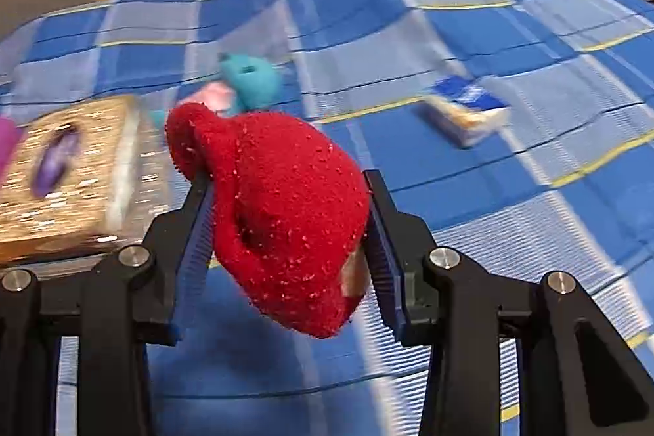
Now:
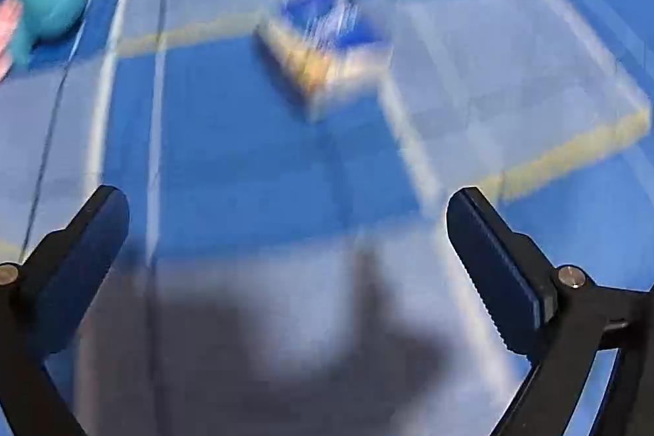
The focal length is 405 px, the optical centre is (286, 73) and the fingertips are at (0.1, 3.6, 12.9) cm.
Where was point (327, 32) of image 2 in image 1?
[469, 102]
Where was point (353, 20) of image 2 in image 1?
[481, 91]
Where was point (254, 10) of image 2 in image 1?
[409, 93]
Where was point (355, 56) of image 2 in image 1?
[490, 114]
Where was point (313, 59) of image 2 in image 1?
[463, 116]
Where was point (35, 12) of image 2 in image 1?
[246, 93]
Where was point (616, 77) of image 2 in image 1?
[645, 107]
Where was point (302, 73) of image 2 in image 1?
[456, 124]
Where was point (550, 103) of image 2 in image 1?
[603, 127]
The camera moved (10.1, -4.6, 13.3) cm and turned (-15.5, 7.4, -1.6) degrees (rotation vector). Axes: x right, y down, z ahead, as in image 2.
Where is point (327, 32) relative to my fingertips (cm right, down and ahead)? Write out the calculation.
Same point in image 1: (469, 102)
Lens distortion: too large to triangulate
Depth ≈ 22.8 cm
Right of the camera = (x − centre x) × depth / focal length = (327 − 286) × 22.8 / 405 = 2.3 cm
Down from the camera = (y − centre y) × depth / focal length = (32 − 73) × 22.8 / 405 = -2.3 cm
Offset = (right, down, depth) − fingertips = (2.3, -2.3, 22.8) − (0.1, 3.6, 12.9) = (2.2, -5.9, 9.9) cm
Between the fingers? no
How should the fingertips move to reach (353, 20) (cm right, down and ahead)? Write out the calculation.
Same point in image 1: (481, 91)
Lens distortion: too large to triangulate
Depth ≈ 23.3 cm
Right of the camera = (x − centre x) × depth / focal length = (353 − 286) × 23.3 / 405 = 3.9 cm
Down from the camera = (y − centre y) × depth / focal length = (20 − 73) × 23.3 / 405 = -3.0 cm
Offset = (right, down, depth) − fingertips = (3.9, -3.0, 23.3) − (0.1, 3.6, 12.9) = (3.8, -6.6, 10.4) cm
Between the fingers? no
